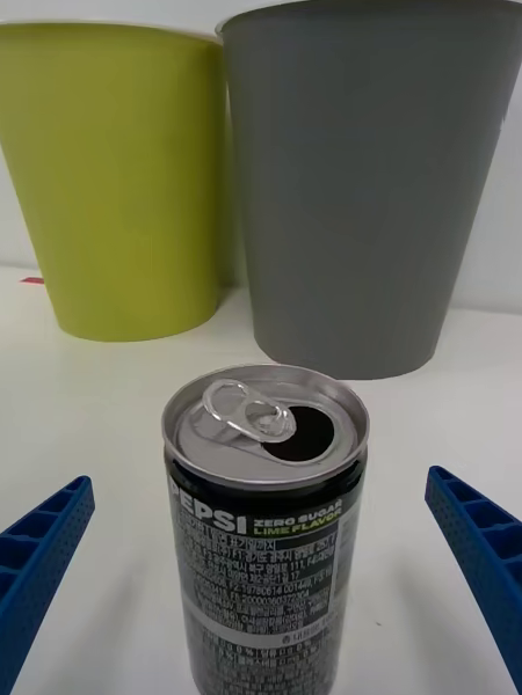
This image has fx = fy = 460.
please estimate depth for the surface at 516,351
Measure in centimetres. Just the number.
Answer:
38.4
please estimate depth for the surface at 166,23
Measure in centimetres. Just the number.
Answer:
43.4
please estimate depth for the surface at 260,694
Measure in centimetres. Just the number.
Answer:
12.6
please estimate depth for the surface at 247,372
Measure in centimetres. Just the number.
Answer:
13.6
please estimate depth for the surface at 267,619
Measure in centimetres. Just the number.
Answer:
11.2
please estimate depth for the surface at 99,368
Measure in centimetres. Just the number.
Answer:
36.0
